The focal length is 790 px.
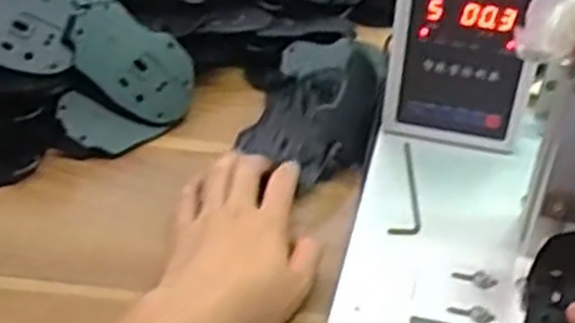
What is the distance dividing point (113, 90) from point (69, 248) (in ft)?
0.478

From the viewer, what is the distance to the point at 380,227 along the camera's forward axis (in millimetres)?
556

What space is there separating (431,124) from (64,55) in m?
0.301

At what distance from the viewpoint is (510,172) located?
59.7 cm

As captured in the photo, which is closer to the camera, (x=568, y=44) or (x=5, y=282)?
(x=568, y=44)

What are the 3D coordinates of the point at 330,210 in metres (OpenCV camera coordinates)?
(0.034, 0.039, 0.622)

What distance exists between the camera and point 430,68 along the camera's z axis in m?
0.596

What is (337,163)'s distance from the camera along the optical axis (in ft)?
2.062

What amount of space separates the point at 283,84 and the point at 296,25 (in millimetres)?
121

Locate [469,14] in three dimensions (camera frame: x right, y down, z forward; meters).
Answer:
(0.132, -0.107, 0.566)

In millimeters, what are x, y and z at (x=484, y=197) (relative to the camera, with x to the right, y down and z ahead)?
(145, 26, 577)

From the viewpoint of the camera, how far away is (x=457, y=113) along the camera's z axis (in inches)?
24.34

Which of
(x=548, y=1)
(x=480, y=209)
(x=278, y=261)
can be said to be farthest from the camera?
(x=480, y=209)

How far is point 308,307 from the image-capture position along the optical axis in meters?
0.525

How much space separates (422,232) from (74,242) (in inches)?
9.80

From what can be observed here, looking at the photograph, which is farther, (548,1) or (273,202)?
(273,202)

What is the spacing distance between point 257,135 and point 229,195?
11.0cm

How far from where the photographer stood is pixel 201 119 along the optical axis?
0.687 metres

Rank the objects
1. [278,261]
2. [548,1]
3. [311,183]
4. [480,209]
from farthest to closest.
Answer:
[311,183] > [480,209] > [278,261] > [548,1]

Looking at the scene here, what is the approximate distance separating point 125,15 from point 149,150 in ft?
0.385

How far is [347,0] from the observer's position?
0.822 meters

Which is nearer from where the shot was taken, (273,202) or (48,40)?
(273,202)

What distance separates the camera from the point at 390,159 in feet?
2.032
